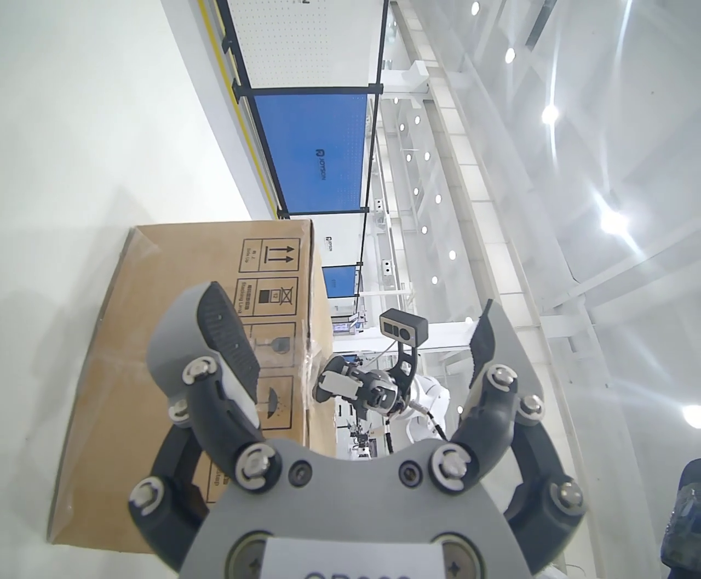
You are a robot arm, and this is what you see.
Along the camera's viewing axis, the surface at [524, 320] is 5.09 metres out.
The depth of the surface at [142, 364] is 0.17 metres.
In this image, the depth of the surface at [623, 466] is roughly 3.58 metres.
